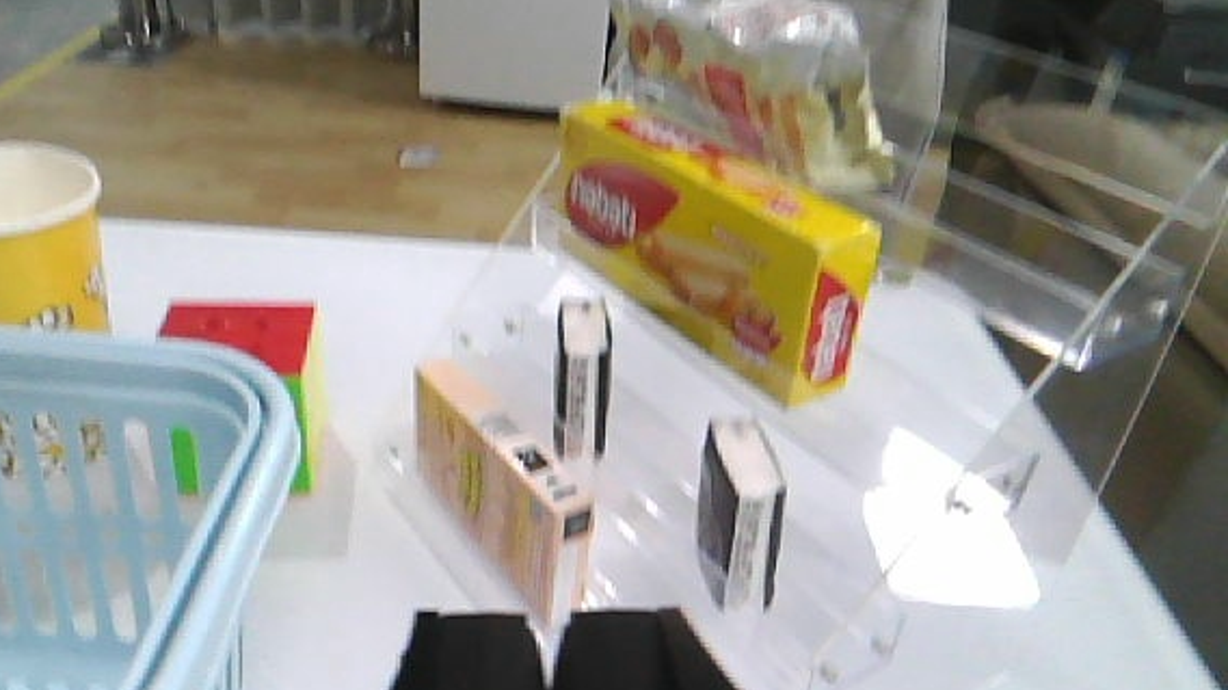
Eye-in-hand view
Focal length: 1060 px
Along the image's vertical axis, the colour cube near (251, 327) is displaced from the tissue in this direction: up.
For the wafer box near (721, 243) to get to the colour cube near (251, 327), it must be dragged across the image to the left.
If the tissue were picked up and set down at the cream carton near (498, 481), it would have traveled across the image to the left.
the on-screen vertical direction for getting the colour cube near (251, 327) to the cream carton near (498, 481) is down
The side of the image the colour cube near (251, 327) must move toward to reach the basket near (42, 626) is the left.
Vertical direction of the basket near (42, 626) from the wafer box near (721, 243) in the frame: down
